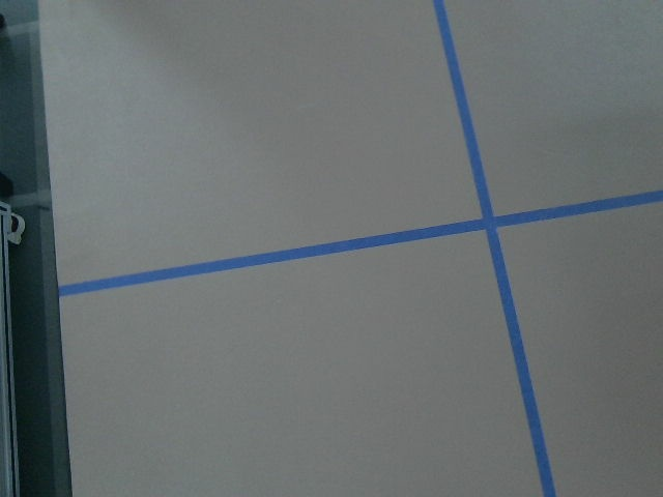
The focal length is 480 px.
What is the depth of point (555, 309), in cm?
41.5
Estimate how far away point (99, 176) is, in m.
0.451
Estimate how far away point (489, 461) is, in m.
0.400
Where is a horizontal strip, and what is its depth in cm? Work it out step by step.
Pixel: (314, 251)
Endpoints: (59, 291), (482, 224)
Span in the image = sqrt((482 - 59)^2 + (291 - 224)^2) = 428 px
Actual span: about 38.7 cm
Depth = focal length * actual span / span in the image = 480 * 38.7 / 428 = 43.4 cm
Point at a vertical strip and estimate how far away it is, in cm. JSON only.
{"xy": [442, 20], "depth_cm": 45.9}
